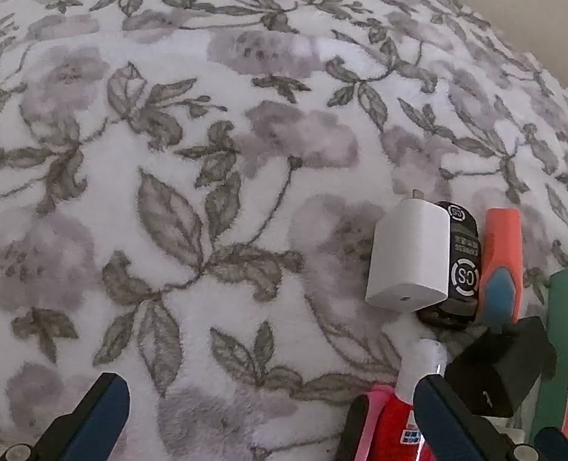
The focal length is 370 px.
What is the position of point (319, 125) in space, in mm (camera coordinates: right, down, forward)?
(21, -63, 215)

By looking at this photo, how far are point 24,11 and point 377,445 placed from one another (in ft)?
1.333

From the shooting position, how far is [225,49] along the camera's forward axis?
220mm

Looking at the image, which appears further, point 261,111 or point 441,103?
point 441,103

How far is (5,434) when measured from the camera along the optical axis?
4.56 inches

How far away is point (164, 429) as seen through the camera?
137 mm

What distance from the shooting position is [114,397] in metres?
0.094

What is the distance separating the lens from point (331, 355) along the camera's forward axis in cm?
16.4

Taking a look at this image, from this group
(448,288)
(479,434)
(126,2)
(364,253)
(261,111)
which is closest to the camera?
(479,434)

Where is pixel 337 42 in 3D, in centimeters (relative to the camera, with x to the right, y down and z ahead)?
(3.9, -13.4, 23.6)

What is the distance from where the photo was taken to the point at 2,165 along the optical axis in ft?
0.546

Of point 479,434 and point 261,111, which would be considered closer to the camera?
point 479,434

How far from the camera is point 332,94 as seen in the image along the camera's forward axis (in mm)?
227

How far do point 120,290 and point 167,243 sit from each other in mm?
32

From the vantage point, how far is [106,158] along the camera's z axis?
0.180 meters

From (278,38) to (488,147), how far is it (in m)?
0.169

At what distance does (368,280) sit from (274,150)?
0.086m

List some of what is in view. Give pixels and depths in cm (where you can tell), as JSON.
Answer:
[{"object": "pink band", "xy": [361, 458]}, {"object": "floral blanket", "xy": [91, 165], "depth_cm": 17.7}]
